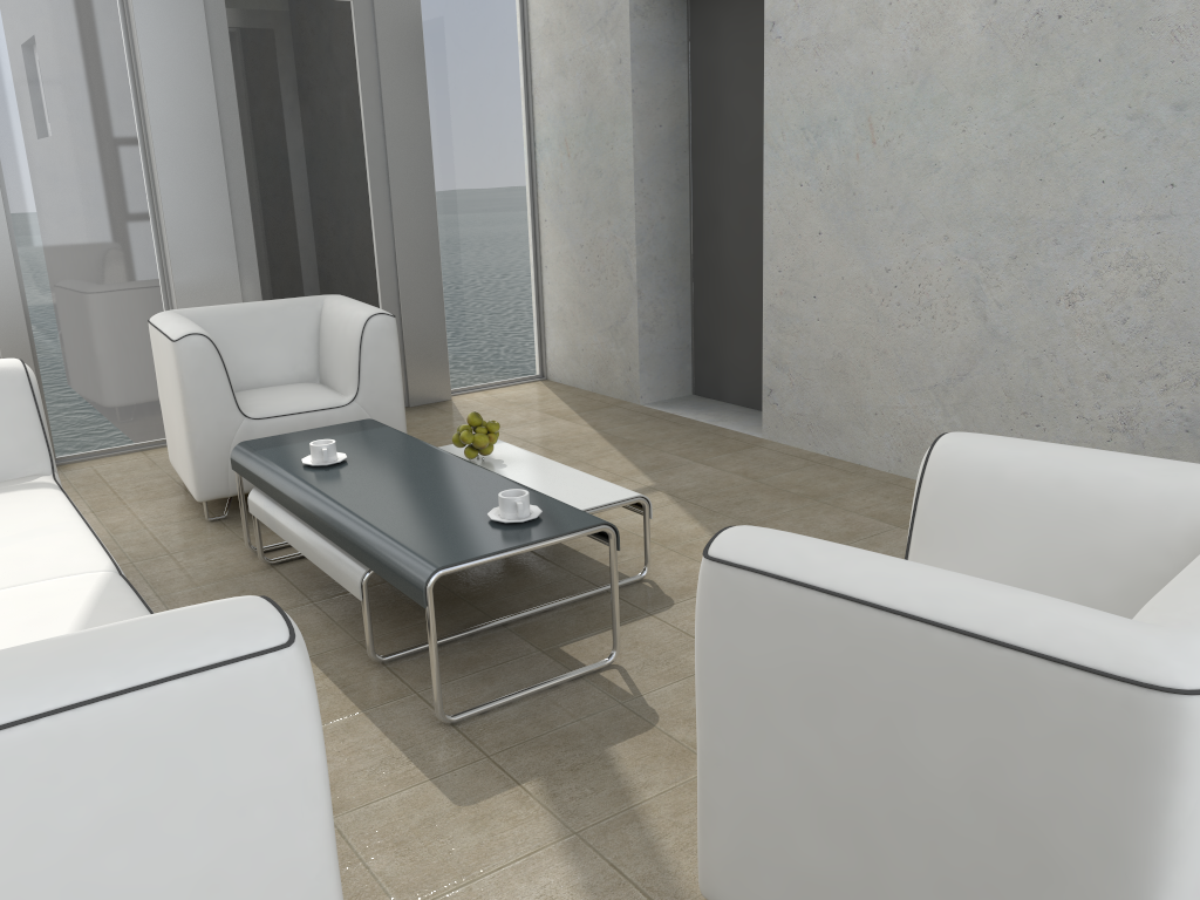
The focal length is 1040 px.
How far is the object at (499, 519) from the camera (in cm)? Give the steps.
Edge pixels: (488, 517), (542, 511)
Real size ≈ 13.3 cm
Apparent size = sqrt((542 - 488)^2 + (517 - 511)^2) = 54 px
Depth = focal length * real size / apparent size = 1040 * 13.3 / 54 = 256.1 cm
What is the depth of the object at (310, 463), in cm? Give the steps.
Edge pixels: (301, 463), (347, 457)
Real size ≈ 13.8 cm
Apparent size = sqrt((347 - 301)^2 + (463 - 457)^2) = 46 px
Depth = focal length * real size / apparent size = 1040 * 13.8 / 46 = 312.0 cm
